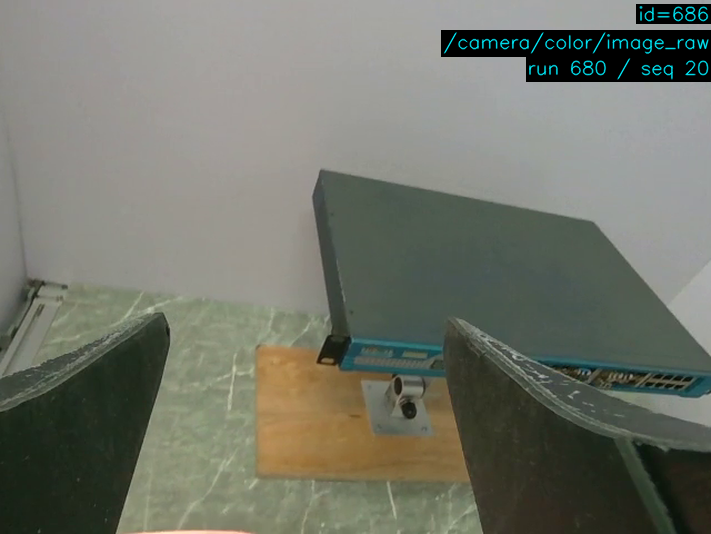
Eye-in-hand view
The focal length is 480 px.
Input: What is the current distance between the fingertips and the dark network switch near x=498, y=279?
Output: 44.9 centimeters
